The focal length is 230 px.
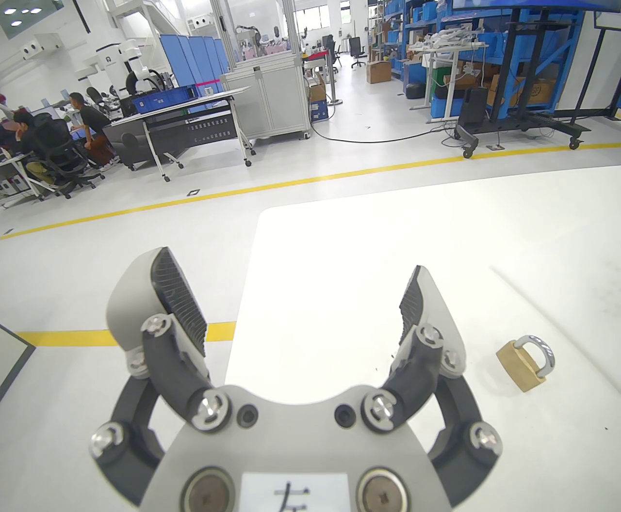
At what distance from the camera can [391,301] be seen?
0.322 m

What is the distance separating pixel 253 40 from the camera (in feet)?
8.138

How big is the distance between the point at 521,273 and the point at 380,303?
0.676 ft

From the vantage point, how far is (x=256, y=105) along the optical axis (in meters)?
2.773

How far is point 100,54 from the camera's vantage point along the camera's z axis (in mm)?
3019

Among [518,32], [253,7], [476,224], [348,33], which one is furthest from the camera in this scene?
[348,33]

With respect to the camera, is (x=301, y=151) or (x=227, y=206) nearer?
(x=227, y=206)

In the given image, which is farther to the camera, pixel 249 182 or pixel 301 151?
pixel 301 151

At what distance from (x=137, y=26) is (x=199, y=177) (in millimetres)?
3683

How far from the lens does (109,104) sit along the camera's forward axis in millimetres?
3358

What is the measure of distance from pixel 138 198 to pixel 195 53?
10.844 feet

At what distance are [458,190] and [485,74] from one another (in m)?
2.989

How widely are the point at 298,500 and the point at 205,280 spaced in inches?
60.70

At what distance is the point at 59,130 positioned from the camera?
3004 millimetres

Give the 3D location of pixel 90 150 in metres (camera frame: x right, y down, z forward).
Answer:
(-3.565, -1.775, 3.670)

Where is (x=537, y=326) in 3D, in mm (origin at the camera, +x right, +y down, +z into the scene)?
(284, 85, 261)

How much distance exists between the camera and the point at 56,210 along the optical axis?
2.965 m

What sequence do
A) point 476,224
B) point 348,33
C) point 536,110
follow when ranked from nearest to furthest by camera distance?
point 476,224 < point 536,110 < point 348,33

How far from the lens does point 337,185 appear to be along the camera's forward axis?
6.511ft

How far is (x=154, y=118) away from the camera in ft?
8.567

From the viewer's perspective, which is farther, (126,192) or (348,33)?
(348,33)

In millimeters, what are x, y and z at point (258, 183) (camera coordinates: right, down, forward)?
(-430, -728, 2308)

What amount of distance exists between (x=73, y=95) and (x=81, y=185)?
1.507 m
